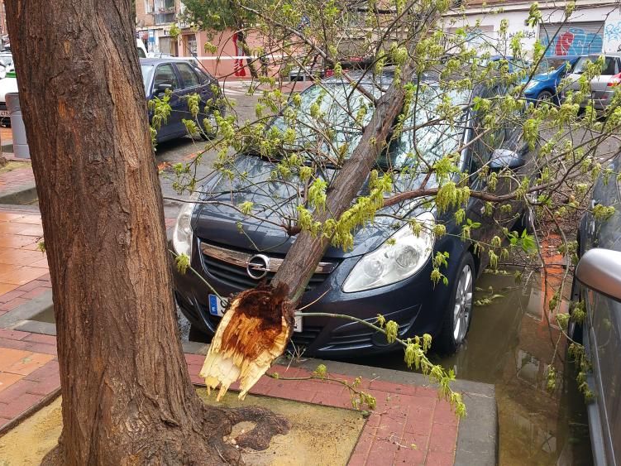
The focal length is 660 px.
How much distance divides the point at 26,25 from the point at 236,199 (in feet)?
7.51

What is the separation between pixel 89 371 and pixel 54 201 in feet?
2.08

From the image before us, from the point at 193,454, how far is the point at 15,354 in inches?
81.2

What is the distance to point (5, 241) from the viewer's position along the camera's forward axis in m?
6.62

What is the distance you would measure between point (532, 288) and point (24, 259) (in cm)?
459

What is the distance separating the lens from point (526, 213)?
498cm

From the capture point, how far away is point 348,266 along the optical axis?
3.79m

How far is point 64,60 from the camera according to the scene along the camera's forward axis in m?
2.20

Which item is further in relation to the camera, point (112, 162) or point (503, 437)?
point (503, 437)

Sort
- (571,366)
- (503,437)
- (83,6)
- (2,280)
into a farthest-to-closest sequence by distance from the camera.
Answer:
(2,280) → (571,366) → (503,437) → (83,6)

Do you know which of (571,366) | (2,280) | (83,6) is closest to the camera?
(83,6)

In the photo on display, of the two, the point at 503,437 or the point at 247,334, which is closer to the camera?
the point at 247,334

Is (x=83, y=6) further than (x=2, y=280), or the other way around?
(x=2, y=280)

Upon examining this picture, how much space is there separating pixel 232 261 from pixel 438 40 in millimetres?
1906

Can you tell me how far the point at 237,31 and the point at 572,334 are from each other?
3124 millimetres

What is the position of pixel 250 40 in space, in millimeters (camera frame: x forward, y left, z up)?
(5177, 467, 1516)

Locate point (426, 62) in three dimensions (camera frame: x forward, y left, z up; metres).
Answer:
(3.60, -0.64, 0.94)

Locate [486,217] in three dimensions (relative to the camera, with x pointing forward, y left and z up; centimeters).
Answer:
(476, -129, 11)

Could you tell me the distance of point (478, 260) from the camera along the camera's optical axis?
4706 millimetres

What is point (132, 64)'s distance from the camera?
2.37 meters

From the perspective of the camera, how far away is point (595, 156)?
3904mm

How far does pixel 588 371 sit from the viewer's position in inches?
123

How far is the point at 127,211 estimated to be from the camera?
2341mm
